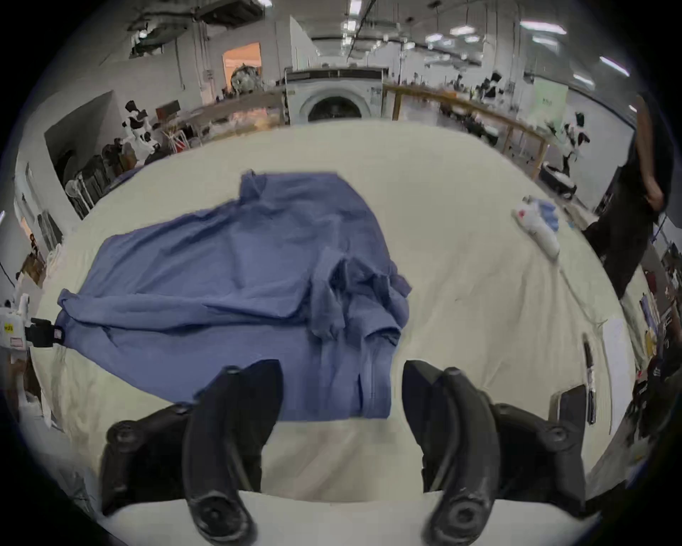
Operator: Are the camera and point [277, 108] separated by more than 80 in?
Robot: No
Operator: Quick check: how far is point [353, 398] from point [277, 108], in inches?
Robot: 68.1 in
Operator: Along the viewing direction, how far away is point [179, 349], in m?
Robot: 0.169 m
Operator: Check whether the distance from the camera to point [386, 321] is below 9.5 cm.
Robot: No
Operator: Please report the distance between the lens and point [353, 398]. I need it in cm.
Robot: 13.9 cm
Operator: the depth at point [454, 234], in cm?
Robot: 25.7 cm
